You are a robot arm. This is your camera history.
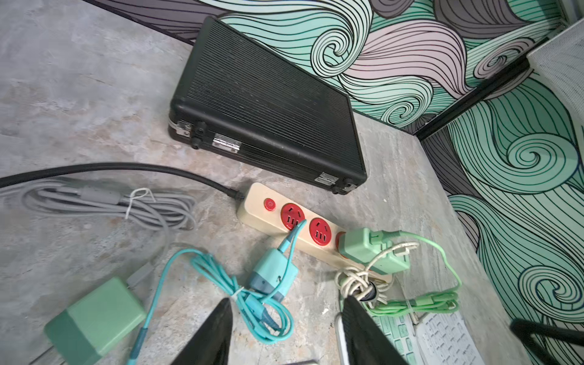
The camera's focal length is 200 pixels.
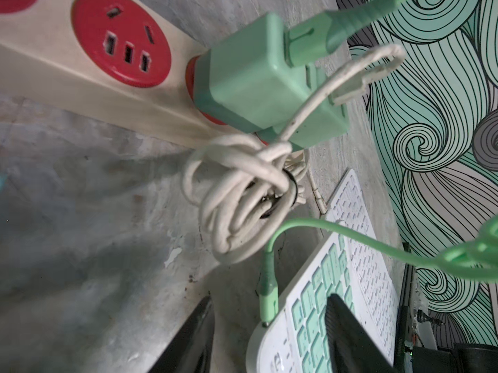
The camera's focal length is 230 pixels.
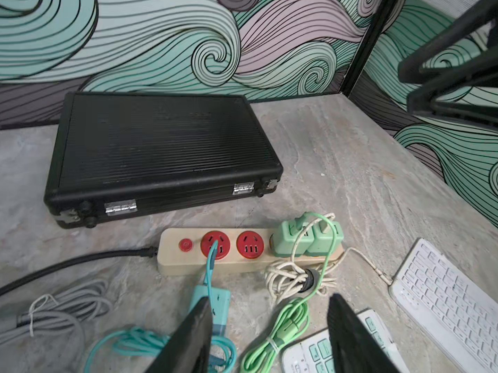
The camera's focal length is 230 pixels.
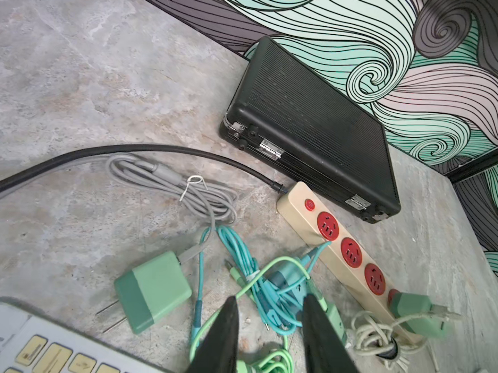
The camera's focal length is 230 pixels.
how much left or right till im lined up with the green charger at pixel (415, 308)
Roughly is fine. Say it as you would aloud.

right by seventeen centimetres

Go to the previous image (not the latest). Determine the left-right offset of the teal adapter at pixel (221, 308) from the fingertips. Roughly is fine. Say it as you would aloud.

left by five centimetres

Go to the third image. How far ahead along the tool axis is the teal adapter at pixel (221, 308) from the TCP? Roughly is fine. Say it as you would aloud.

ten centimetres

